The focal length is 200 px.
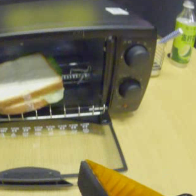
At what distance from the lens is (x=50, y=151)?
289 millimetres

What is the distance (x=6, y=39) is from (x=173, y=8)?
2.770 ft

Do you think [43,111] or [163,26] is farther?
[163,26]

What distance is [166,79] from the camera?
49.8 cm

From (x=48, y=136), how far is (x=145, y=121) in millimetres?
181

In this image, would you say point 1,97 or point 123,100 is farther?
point 123,100

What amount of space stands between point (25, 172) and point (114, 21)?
0.277m

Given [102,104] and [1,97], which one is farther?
[102,104]

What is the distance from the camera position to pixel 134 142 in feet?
1.051

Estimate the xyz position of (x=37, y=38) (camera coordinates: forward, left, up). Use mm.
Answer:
(232, 73, 88)

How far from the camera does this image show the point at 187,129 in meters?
0.356

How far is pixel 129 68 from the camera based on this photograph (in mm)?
291

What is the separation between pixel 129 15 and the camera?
0.997 ft

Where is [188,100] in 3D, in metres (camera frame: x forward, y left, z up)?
(0.430, -0.217, -0.010)

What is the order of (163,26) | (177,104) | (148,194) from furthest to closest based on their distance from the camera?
(163,26) → (177,104) → (148,194)

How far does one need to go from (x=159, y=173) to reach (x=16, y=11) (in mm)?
412

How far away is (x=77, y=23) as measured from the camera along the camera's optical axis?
0.257 meters

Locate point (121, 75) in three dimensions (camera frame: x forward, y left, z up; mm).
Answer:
(296, -37, 37)

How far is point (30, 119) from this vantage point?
0.334m

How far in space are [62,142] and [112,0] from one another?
0.655 meters

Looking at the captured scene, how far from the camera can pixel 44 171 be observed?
25.3 centimetres

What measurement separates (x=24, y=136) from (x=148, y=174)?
0.698 feet

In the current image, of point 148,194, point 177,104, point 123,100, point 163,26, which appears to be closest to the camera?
point 148,194
